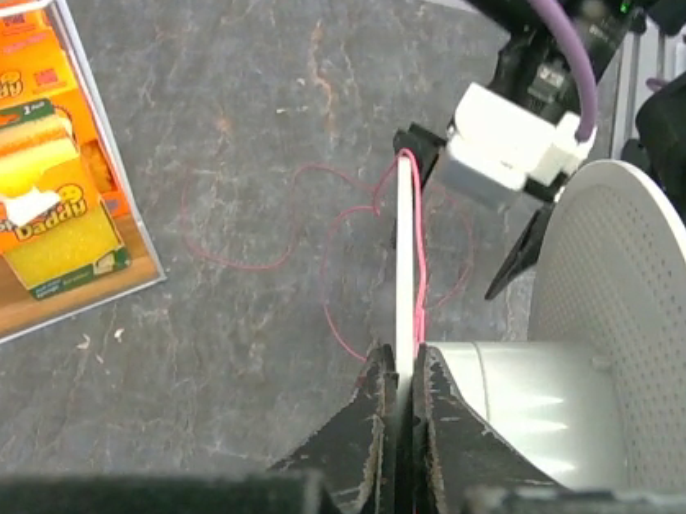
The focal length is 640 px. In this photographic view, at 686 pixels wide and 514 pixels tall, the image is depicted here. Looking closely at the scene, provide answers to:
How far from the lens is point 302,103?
649 millimetres

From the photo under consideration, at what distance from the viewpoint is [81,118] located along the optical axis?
0.463 meters

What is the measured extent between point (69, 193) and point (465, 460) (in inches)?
16.35

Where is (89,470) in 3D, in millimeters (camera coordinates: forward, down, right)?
(444, 143, -169)

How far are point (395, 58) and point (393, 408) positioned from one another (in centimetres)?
63.5

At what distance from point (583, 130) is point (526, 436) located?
0.641ft

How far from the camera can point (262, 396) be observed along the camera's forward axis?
0.474 m

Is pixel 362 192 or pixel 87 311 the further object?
pixel 362 192

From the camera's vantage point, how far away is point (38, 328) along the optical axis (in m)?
0.504

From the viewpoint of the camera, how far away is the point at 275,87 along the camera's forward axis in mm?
662

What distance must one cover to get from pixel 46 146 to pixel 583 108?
33.0 cm

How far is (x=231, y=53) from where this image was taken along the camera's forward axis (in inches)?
27.18

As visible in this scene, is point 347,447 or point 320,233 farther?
point 320,233

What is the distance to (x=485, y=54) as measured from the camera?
70.2 centimetres

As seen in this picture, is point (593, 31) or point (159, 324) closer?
point (593, 31)

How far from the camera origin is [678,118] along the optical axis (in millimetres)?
457

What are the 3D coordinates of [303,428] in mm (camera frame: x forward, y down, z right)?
(460, 122, -27)
